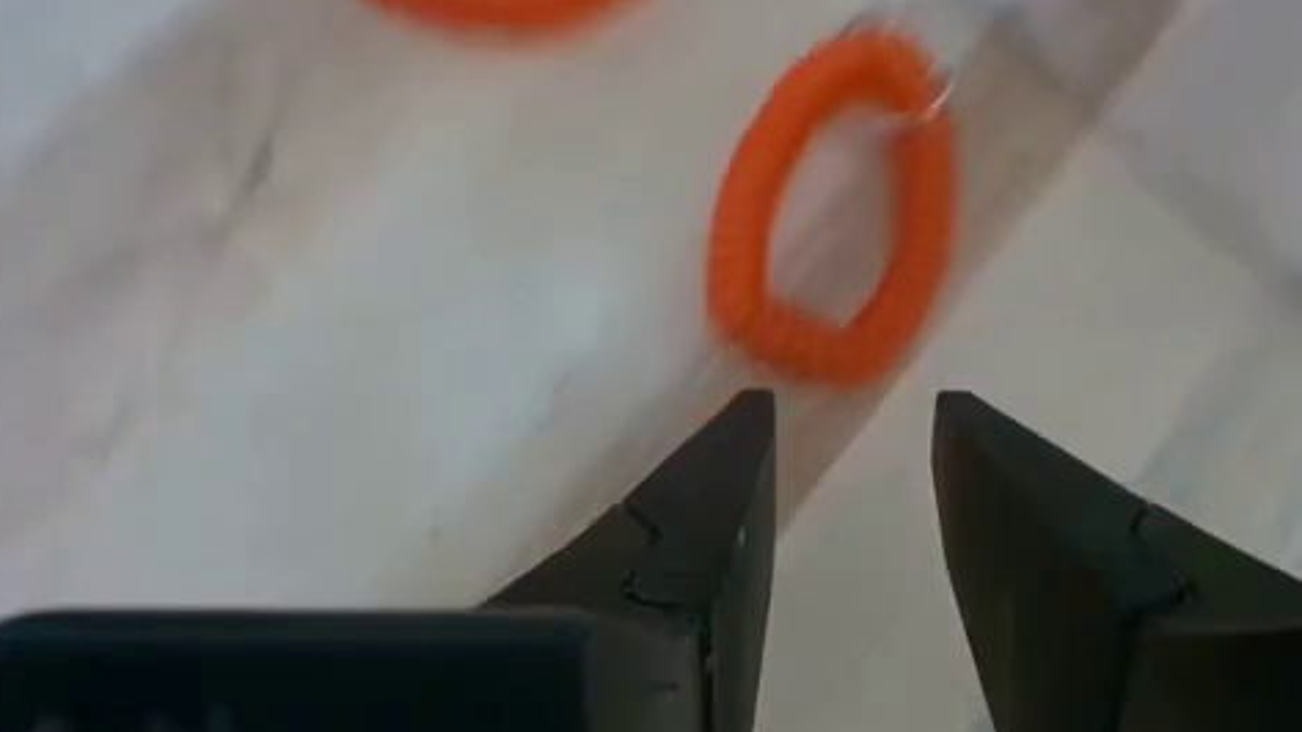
1. How wide is the orange-red spring keychain located at [868, 67], so I know how far to open the claw in millimetres? Just the number.
40
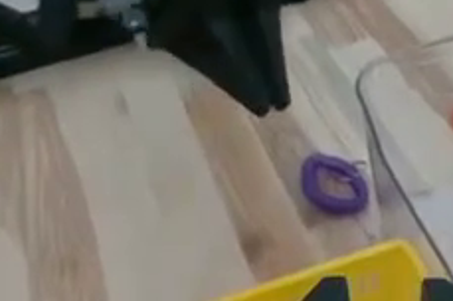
2. How wide is the purple keychain located at [335, 204], so I know how far to open the claw in millimetres? Just the number.
43
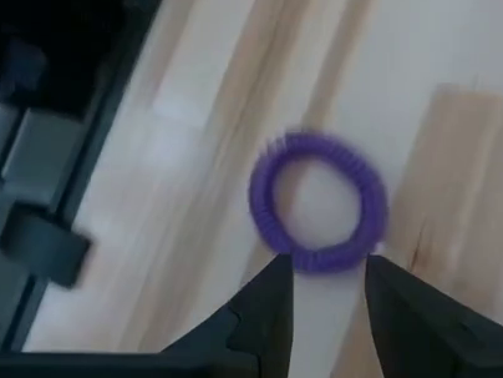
3. How wide is the purple spring keychain, so I know how far to open the claw in millimetres? Just the number.
55
